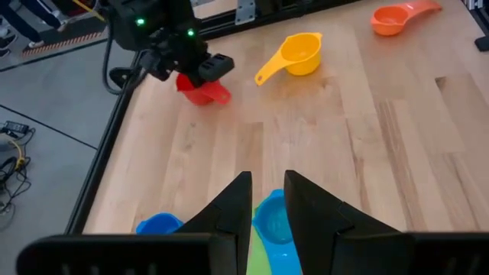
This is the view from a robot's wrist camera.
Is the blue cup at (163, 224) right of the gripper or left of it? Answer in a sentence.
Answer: I'd say left.
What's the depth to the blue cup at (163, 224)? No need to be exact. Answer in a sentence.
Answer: Its depth is about 380 mm.
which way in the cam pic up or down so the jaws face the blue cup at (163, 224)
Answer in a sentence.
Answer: Shift down, then it points at the blue cup at (163, 224).
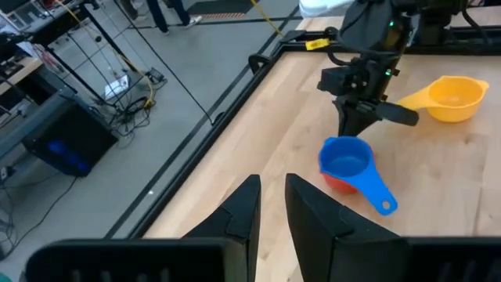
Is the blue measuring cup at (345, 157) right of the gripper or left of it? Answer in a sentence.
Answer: I'd say right.
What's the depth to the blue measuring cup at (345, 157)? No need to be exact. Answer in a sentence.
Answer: Its depth is about 356 mm.
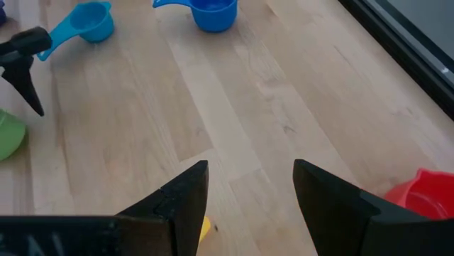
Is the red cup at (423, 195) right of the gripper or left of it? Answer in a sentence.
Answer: I'd say right.
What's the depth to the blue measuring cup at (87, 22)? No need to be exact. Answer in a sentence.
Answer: Its depth is about 375 mm.
